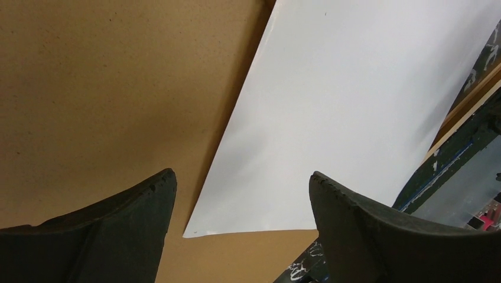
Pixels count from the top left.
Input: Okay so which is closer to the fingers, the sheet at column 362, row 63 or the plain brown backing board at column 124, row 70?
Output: the plain brown backing board
